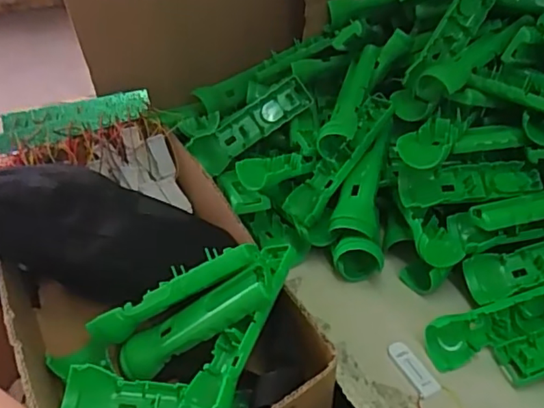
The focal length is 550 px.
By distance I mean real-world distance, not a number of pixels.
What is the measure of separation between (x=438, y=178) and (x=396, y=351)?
0.18 metres

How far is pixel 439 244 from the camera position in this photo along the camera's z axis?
542 millimetres

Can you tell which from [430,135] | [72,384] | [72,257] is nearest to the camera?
[72,384]

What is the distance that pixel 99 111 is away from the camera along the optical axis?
63.7cm

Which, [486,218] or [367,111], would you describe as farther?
[367,111]

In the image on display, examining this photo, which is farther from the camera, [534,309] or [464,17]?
[464,17]

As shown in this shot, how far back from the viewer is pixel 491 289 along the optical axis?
0.52m

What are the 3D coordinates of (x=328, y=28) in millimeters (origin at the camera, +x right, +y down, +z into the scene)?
(71, -220, 684)

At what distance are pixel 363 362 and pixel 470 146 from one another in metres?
0.24

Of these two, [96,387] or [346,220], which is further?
[346,220]

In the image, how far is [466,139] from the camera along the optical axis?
552mm

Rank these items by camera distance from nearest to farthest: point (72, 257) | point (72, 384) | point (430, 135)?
point (72, 384) → point (72, 257) → point (430, 135)

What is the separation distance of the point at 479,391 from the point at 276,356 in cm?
18.8

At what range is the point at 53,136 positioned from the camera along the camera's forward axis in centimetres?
60.5

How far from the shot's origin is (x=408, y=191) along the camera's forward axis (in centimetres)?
54.5

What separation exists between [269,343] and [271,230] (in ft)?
0.59

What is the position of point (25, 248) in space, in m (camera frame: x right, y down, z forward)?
(-0.220, 0.039, 0.498)

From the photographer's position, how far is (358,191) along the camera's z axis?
561 mm

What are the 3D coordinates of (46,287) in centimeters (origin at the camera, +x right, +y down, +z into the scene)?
(-22.4, 8.4, 55.6)

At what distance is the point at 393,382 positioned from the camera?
0.48 meters

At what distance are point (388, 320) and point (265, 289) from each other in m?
0.15

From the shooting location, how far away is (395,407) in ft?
1.51

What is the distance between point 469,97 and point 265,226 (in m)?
0.26
